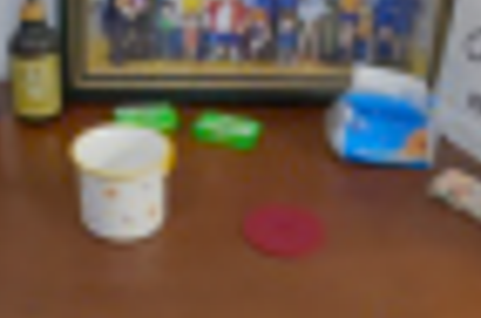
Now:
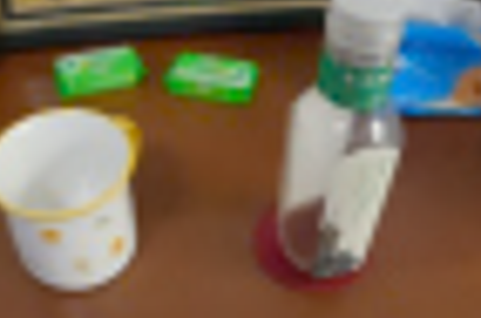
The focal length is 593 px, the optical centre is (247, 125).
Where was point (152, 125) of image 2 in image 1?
[182, 156]
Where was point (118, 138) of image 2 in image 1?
[160, 143]
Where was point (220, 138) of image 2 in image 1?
[229, 167]
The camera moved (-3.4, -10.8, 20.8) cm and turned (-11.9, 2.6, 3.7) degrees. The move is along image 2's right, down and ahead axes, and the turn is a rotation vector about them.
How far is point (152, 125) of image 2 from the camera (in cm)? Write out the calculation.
Match in image 1: (182, 156)
Lens distortion: small
Corrected for the turn = (182, 156) rotated by (11.9, -2.6, -3.7) degrees = (152, 37)
Parallax in y = 37 - 125 = -88 px
Pixels from centre = 37 - 125 = -88 px
Depth = (focal length * move down - pixels from centre * move ahead) / parallax = (593 * (-10.8) - (-88) * 20.8) / (-88) = (-6404.4 - (-1830.4)) / (-88) = -4574 / (-88) = 52.0 cm
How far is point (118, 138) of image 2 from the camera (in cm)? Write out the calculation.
Match in image 1: (160, 143)
Lens distortion: small
Corrected for the turn = (160, 143) rotated by (11.9, -2.6, -3.7) degrees = (128, 25)
Parallax in y = 25 - 138 = -113 px
Pixels from centre = 25 - 125 = -100 px
Depth = (focal length * move down - pixels from centre * move ahead) / parallax = (593 * (-10.8) - (-100) * 20.8) / (-113) = (-6404.4 - (-2080)) / (-113) = -4324.4 / (-113) = 38.3 cm
